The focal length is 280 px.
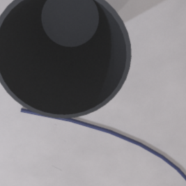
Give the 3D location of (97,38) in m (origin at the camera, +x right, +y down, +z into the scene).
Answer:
(0.004, -0.051, 0.267)

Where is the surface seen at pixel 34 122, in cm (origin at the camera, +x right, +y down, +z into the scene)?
(-7.0, 3.5, 33.2)

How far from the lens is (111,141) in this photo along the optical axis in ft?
1.136

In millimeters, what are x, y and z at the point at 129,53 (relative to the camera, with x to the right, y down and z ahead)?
(22, -24, 176)

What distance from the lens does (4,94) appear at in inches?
12.40

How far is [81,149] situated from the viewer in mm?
352

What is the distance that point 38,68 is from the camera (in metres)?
0.231

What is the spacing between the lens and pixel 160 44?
0.292m

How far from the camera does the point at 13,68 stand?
7.86 inches

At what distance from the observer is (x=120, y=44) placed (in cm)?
18.9

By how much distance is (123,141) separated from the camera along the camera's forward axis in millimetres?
346

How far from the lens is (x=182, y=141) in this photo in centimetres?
34.7
